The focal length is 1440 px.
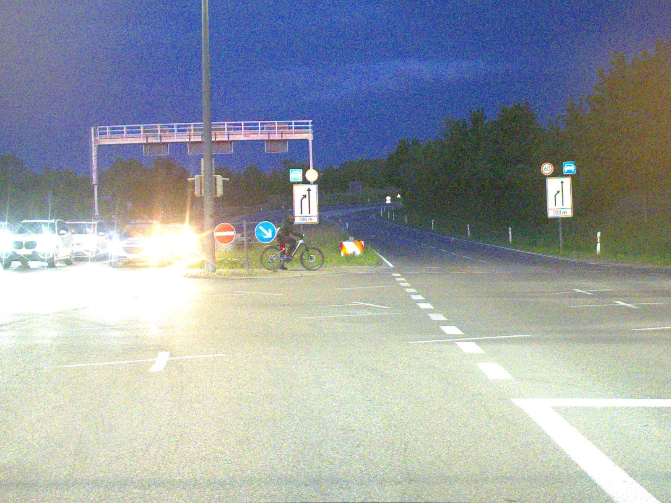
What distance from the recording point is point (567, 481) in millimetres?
8534

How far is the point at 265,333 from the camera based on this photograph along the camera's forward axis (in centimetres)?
2019

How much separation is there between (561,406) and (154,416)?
11.1ft

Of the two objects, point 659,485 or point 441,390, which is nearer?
point 659,485

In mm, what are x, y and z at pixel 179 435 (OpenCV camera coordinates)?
(-1122, 1315, 10357)

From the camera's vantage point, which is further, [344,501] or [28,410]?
[28,410]

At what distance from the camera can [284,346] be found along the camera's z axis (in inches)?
709

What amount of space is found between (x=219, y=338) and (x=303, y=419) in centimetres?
822

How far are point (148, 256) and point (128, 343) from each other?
3056cm

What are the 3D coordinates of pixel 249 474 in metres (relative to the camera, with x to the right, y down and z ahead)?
(-0.53, 1.36, 8.87)

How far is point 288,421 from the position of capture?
36.4ft

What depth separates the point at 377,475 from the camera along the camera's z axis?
8.73m

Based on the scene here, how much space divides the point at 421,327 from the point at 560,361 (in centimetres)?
508

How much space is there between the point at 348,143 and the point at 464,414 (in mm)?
61705

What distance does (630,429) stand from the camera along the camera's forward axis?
1081 cm

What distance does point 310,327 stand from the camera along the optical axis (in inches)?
833

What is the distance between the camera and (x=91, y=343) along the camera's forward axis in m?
18.5

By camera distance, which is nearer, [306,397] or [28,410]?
[28,410]

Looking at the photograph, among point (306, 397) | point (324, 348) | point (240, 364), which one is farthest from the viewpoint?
point (324, 348)

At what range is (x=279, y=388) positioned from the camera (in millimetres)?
13360

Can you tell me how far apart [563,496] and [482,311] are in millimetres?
16924

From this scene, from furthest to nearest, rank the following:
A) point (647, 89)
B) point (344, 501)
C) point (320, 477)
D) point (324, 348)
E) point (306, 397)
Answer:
point (647, 89) > point (324, 348) > point (306, 397) > point (320, 477) > point (344, 501)

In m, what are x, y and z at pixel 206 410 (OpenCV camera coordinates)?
(-1.05, 1.29, 11.72)
